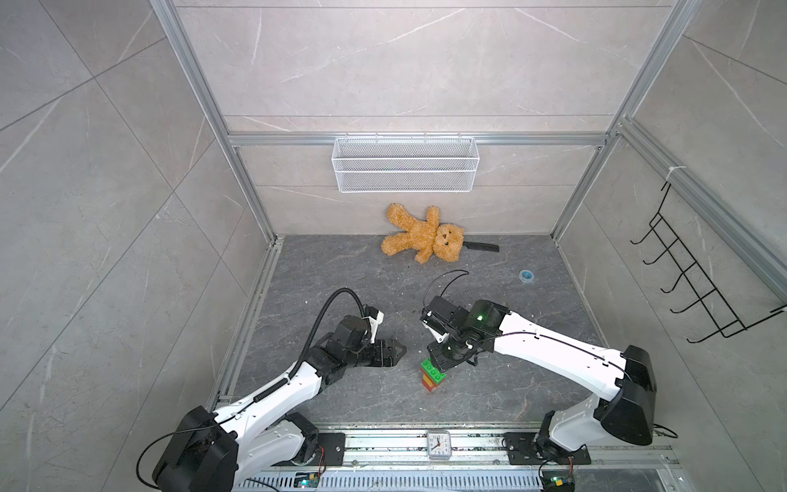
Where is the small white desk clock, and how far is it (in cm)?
(439, 445), 74.5 cm
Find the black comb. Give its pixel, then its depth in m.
(493, 247), 1.199 m
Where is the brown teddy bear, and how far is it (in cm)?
(429, 239), 113.6 cm
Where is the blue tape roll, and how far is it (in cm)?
(526, 276), 110.1 cm
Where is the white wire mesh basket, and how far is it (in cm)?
(457, 166), 90.7 cm
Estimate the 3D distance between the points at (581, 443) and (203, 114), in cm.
122.9
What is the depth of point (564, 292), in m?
1.063
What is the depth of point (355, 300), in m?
0.731
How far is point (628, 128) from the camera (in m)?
0.850
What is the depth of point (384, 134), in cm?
91.9
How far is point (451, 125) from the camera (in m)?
0.919
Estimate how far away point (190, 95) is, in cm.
80.5
